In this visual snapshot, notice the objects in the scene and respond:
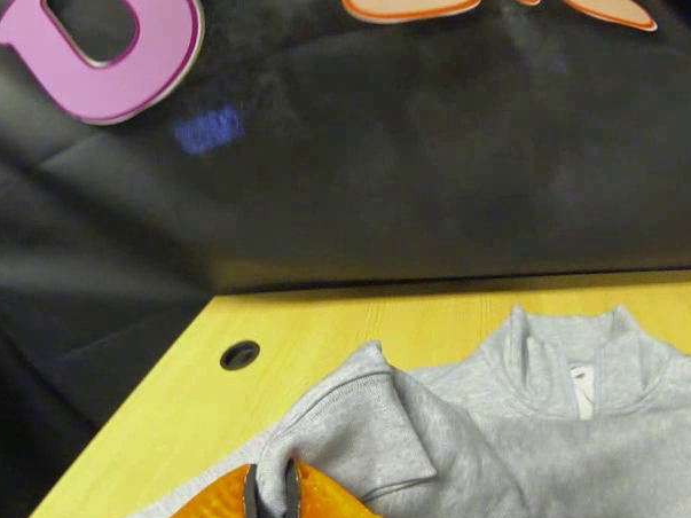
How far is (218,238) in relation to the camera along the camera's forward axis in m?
0.41

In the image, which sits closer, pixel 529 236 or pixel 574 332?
pixel 574 332

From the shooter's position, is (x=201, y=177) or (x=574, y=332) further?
(x=201, y=177)

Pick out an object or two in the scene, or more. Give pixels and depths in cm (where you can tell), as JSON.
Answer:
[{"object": "sleeve", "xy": [360, 429], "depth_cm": 13.1}, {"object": "collar", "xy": [576, 354]}]

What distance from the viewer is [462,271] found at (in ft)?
1.29

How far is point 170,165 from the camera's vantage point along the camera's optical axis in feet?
1.13

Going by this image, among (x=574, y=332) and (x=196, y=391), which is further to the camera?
(x=196, y=391)

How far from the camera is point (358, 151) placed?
0.34 m

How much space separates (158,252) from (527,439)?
44.9 cm

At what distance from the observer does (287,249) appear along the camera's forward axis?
41.4cm

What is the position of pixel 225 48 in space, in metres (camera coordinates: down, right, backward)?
(-0.223, -0.094, -0.273)

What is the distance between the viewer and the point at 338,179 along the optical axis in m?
0.36

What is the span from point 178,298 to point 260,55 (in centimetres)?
36.4

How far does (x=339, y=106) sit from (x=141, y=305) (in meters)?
0.40

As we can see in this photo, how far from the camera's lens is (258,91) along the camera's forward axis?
302 millimetres

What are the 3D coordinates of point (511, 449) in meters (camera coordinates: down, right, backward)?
(0.124, 0.109, -0.181)

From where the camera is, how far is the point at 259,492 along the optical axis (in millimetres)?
98

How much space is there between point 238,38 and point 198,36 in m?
0.04
